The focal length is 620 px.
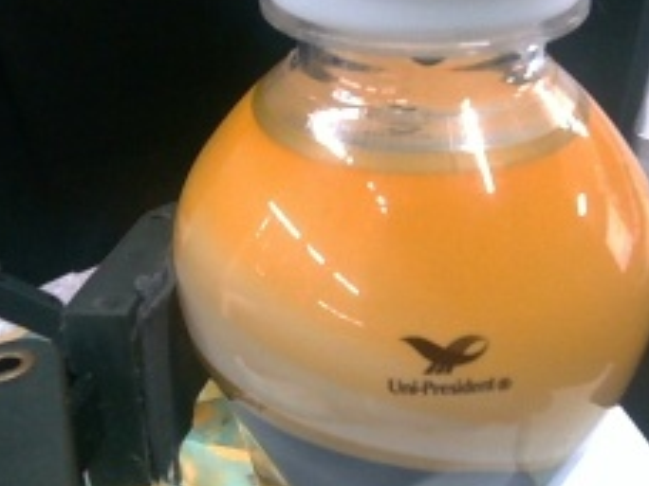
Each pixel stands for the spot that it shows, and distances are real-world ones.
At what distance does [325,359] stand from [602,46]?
1349 mm

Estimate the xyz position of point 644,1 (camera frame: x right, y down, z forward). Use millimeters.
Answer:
(600, -453, 1107)

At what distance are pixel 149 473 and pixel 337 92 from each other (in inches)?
2.03

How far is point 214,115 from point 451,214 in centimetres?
123.8

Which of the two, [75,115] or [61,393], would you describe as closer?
[61,393]

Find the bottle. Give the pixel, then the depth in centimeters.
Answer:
[414, 277], 6.2 centimeters

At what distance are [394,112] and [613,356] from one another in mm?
36

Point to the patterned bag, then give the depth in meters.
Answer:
(214, 484), 0.291 meters

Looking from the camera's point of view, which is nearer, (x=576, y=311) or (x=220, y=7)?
(x=576, y=311)

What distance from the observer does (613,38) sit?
1.19 meters

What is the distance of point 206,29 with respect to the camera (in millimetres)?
1155

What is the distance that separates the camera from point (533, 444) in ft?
0.23

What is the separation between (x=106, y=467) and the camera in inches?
3.05

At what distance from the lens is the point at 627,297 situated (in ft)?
0.22

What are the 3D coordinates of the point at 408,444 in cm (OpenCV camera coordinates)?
(0.9, 2.2, 6.8)

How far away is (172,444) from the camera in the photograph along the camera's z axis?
8.3cm

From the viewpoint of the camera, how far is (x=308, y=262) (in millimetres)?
65

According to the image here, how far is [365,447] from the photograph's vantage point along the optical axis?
69mm
